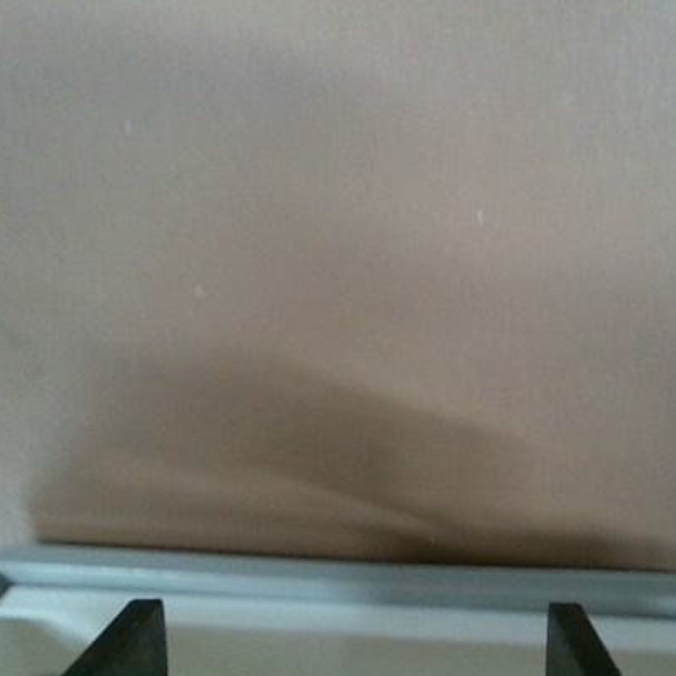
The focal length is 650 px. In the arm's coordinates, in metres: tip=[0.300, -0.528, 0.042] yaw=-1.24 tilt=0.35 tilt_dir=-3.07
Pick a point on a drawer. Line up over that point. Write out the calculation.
Drawer: pixel (393, 578)
Going straight down, the gripper lands at: (356, 639)
Error right in the picture: about 0.005 m
Error up in the picture: about -0.016 m (measured parallel to the ground, though from here the point appears above the landing spot)
Picture right, in the arm's axes = (cos(yaw), sin(yaw)) = (cos(-1.24), sin(-1.24)) = (0.325, -0.946)
Picture up, in the arm's axes = (-sin(yaw), cos(yaw)) = (0.946, 0.325)
Move = error right * picture right + error up * picture up = 0.005 * (0.325, -0.946) + (-0.016) * (0.946, 0.325) = (-0.014, -0.010) m
Target = tip + move = (0.300, -0.528) + (-0.014, -0.010) = (0.286, -0.538) m
Length of the move = sqrt((-0.014)^2 + (-0.010)^2) = 0.017 m
Lined up before moving (within 0.02 m)? 0.017 < 0.02, so yes
